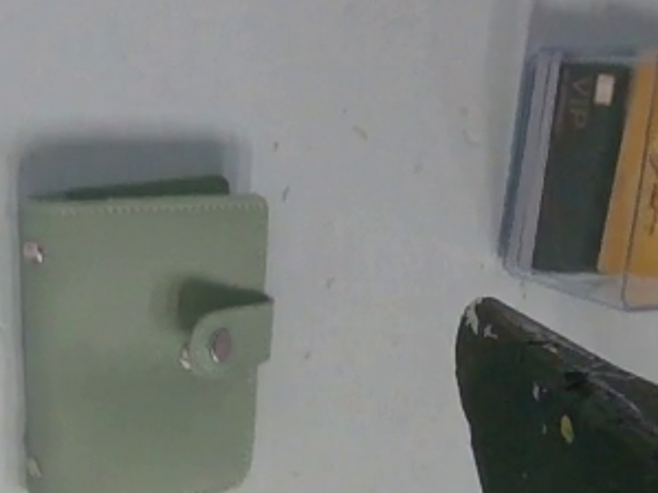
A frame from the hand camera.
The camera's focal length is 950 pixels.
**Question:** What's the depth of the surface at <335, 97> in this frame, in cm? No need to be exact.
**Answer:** 34

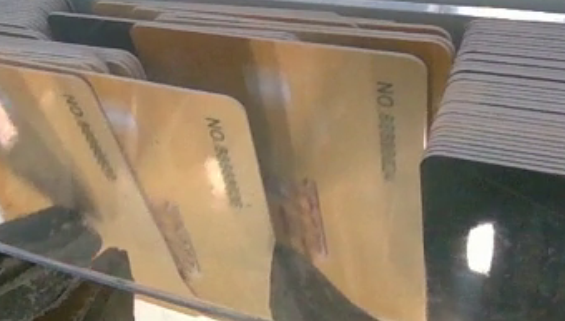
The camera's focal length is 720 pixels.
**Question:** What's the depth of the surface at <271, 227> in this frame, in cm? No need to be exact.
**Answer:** 11

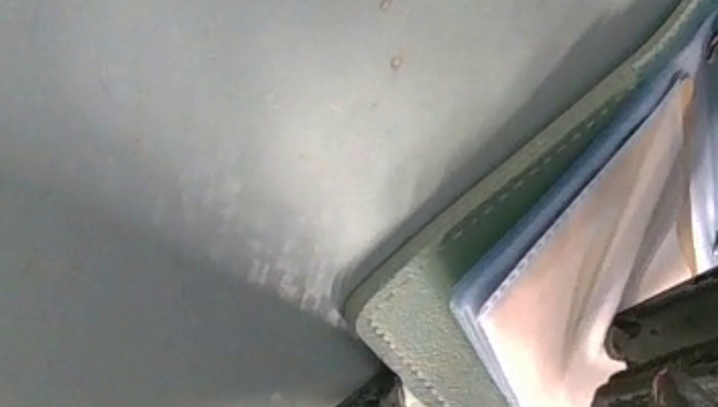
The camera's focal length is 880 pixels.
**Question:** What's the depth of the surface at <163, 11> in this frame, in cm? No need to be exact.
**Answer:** 9

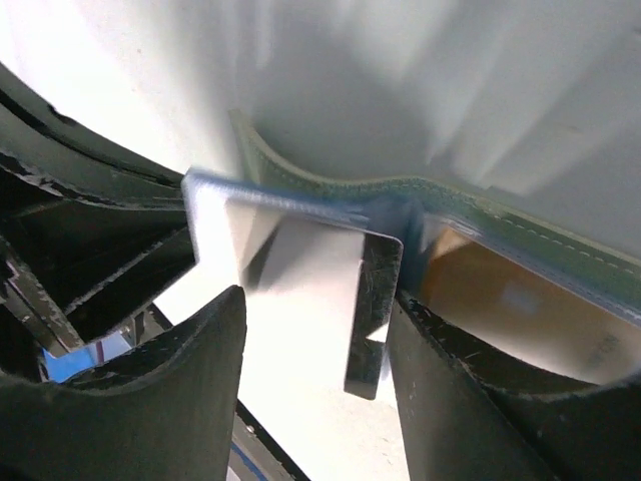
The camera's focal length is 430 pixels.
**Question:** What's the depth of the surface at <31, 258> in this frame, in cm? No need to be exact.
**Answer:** 11

